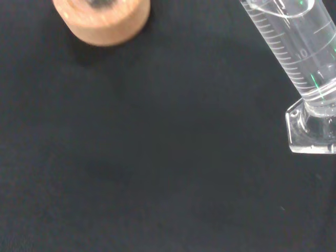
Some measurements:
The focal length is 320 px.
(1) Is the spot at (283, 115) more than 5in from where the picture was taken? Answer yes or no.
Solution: yes
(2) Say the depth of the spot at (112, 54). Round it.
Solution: roughly 11in
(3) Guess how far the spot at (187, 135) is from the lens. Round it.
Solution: roughly 10in
